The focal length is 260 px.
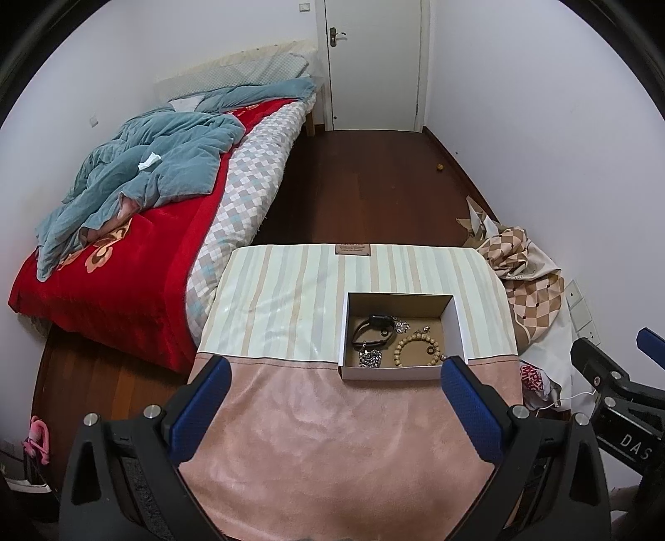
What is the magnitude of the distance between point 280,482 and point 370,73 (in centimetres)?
248.9

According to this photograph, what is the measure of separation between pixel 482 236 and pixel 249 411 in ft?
3.214

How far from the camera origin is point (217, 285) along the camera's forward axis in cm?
50.4

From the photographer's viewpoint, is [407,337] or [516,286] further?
[516,286]

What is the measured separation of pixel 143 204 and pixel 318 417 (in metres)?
0.791

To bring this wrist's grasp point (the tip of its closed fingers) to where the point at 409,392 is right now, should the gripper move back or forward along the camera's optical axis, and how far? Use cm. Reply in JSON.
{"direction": "forward", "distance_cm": 22.5}

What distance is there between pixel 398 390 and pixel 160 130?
1.244 meters

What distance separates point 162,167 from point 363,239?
0.913 m

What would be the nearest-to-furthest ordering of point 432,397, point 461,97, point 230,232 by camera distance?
point 432,397 → point 230,232 → point 461,97

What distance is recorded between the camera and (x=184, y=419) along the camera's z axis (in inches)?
2.59

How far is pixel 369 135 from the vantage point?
2003mm

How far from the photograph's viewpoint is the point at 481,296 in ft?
1.467

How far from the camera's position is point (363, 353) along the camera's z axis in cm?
39.6

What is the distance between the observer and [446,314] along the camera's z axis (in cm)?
39.8

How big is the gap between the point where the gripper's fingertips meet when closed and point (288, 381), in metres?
0.282

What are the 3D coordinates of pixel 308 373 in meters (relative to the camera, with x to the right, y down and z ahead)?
(-0.042, 0.143, 0.383)

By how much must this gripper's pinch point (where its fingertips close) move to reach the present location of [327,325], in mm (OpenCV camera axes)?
(-12, 38, 302)

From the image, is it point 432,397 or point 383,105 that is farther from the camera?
point 383,105

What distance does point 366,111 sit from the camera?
193.3 cm

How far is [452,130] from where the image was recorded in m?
1.492

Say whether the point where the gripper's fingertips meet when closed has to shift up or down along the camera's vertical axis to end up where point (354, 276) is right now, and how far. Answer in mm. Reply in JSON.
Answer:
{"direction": "up", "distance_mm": 47}

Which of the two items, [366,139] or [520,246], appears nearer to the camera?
[520,246]

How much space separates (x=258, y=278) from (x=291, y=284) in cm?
7.4

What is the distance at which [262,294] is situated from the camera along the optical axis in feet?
1.562

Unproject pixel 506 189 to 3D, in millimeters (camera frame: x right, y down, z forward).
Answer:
(868, -471, 1017)

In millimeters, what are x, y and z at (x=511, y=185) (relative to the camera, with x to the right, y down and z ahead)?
(863, -475, 956)

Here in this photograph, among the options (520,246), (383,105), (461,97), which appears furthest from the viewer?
(383,105)
